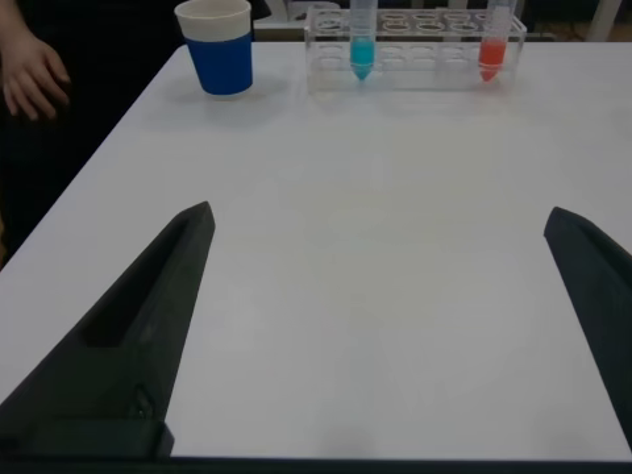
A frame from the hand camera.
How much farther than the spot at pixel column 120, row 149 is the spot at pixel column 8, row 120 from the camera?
The spot at pixel column 8, row 120 is farther by 367mm.
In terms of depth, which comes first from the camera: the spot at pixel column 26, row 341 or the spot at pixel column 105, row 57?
The nearer one is the spot at pixel column 26, row 341.
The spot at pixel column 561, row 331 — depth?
Approximately 253mm.
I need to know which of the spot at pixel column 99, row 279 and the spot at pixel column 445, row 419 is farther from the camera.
The more distant is the spot at pixel column 99, row 279.
